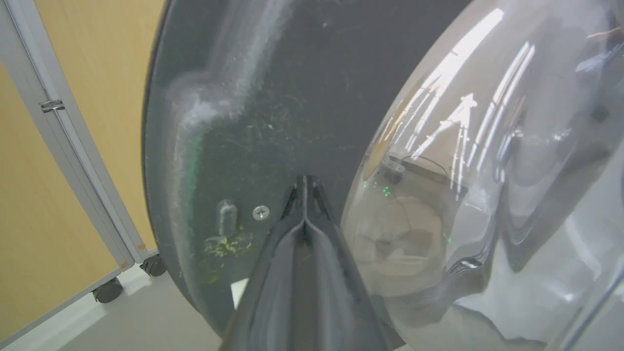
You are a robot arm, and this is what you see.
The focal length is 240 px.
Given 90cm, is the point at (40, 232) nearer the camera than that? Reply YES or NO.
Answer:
YES
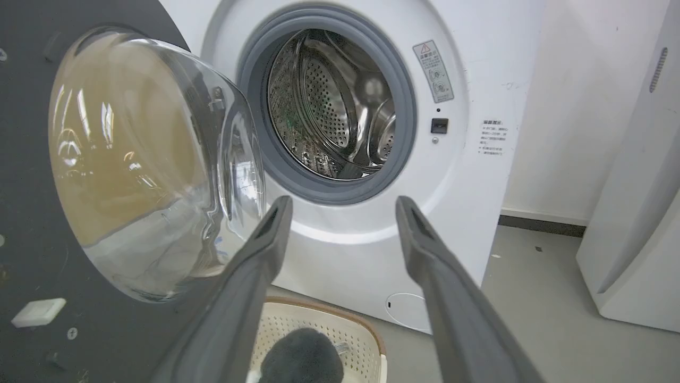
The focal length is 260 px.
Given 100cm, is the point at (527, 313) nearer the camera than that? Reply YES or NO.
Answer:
YES
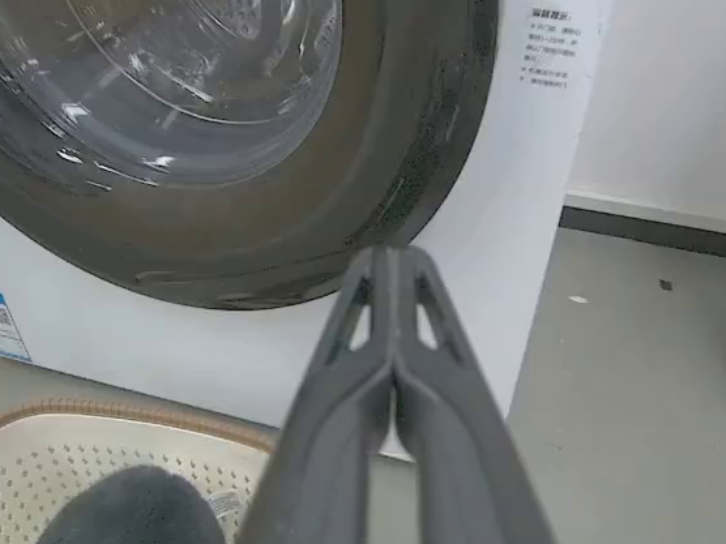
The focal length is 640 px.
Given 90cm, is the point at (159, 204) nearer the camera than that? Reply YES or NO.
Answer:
YES
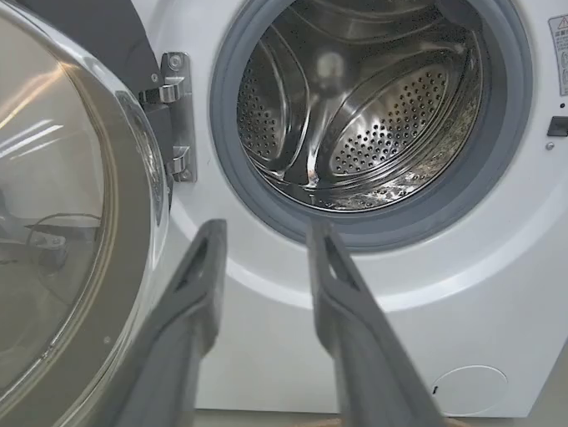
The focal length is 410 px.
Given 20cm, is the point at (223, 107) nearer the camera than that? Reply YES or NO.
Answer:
NO
